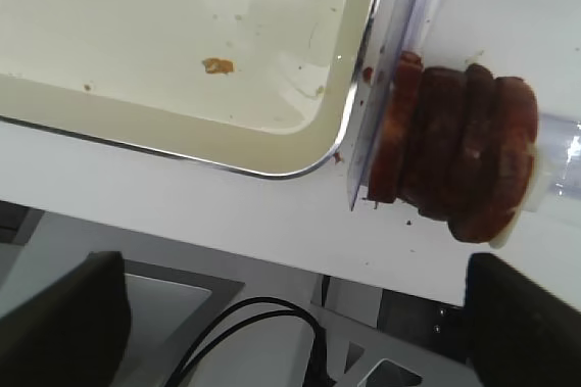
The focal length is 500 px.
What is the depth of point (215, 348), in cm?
44.2
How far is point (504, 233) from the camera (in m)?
0.17
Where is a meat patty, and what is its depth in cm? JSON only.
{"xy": [388, 161], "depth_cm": 15.9}
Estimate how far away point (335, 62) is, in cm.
21.0
